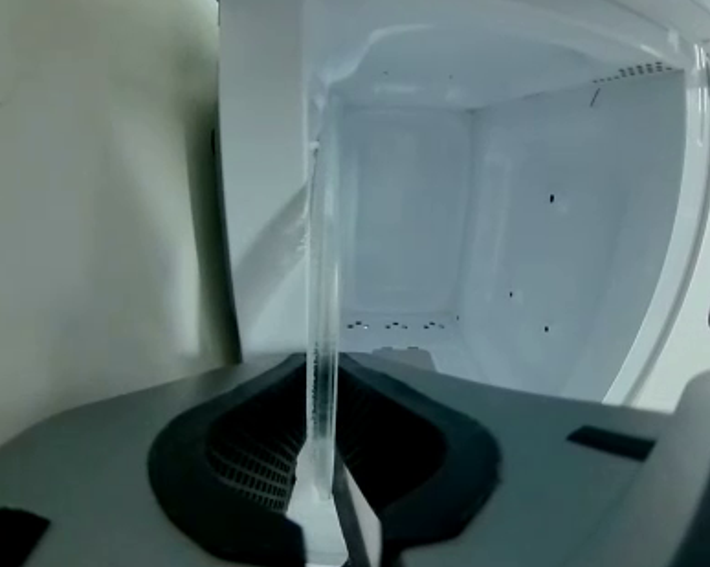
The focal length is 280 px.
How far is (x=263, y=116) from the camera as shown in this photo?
0.230ft

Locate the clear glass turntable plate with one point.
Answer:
(320, 300)

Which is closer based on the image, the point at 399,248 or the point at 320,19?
the point at 320,19

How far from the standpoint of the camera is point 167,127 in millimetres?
70

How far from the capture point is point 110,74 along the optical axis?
0.136ft

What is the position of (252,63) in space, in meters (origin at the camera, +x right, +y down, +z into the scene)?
(-0.030, -0.065, 0.062)

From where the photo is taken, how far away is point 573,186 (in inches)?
6.86

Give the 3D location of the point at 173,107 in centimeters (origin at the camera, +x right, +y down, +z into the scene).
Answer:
(-6.3, -5.9, 7.0)

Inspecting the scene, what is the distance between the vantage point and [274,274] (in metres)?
0.095

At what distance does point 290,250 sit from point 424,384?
6.3 cm

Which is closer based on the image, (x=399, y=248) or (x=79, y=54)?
(x=79, y=54)

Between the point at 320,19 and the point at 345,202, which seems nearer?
the point at 320,19

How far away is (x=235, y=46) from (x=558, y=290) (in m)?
0.261

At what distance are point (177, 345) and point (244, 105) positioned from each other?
9.1 cm

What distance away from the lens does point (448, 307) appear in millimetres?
380

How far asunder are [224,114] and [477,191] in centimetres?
31.3

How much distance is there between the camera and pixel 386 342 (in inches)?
13.49

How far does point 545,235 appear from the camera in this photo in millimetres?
219
